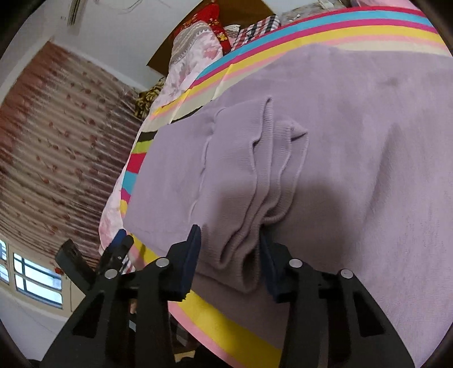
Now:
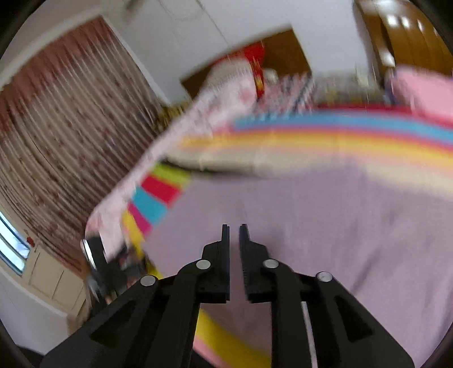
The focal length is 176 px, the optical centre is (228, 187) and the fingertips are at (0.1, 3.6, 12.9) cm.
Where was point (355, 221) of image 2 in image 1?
[344, 104]
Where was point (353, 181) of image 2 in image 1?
[324, 61]
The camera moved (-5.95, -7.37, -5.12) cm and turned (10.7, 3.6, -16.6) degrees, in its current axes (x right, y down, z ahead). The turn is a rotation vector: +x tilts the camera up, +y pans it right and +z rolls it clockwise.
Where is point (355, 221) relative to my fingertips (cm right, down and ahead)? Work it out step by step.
In image 1: (344, 104)
Lens distortion: too large to triangulate
Depth by eye ~ 18.9 cm
Right of the camera ~ 17.3 cm
Down from the camera ~ 4.6 cm
Offset = (right, down, depth) - fingertips = (17.3, 4.6, 18.9) - (0.1, 3.6, 12.9) = (17.2, 1.0, 6.0) cm
Between the fingers? no
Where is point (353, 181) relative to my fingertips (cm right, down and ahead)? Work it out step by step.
In image 1: (324, 61)
Lens distortion: too large to triangulate
Depth by eye ~ 22.5 cm
Right of the camera ~ 19.7 cm
Down from the camera ~ -1.0 cm
Offset = (right, down, depth) - fingertips = (19.7, -1.0, 22.5) - (0.1, 3.6, 12.9) = (19.6, -4.6, 9.6) cm
Between the fingers? no
